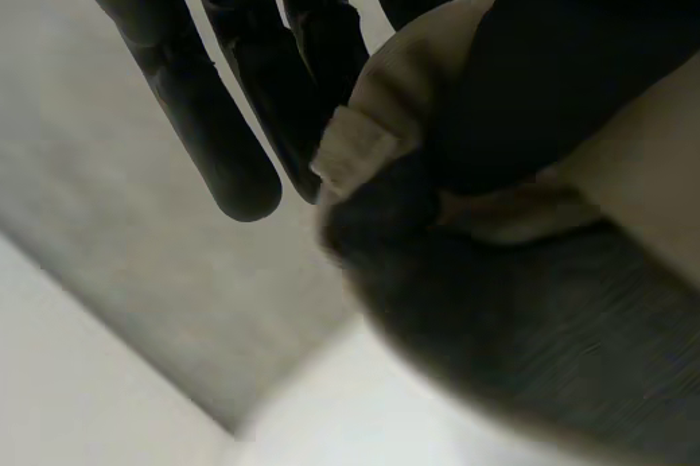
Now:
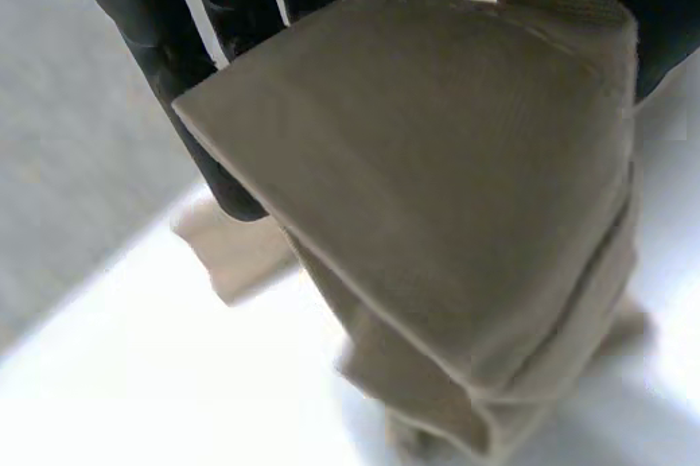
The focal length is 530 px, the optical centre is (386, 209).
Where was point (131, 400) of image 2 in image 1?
out of view
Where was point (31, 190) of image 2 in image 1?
[293, 236]
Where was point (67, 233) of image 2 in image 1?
[323, 279]
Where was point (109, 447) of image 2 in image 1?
out of view
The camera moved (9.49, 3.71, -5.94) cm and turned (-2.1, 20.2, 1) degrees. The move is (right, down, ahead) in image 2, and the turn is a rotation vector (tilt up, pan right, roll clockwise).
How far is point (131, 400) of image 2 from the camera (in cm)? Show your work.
Match in image 1: out of view, so can't triangulate
Depth by eye: about 43.3 cm
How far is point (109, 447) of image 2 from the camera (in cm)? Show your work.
Match in image 1: out of view, so can't triangulate
Depth by eye: about 40.7 cm
